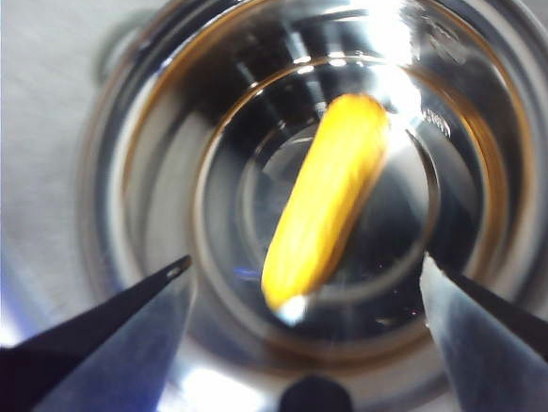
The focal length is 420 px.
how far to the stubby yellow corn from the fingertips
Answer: 10.9 centimeters from the fingertips.
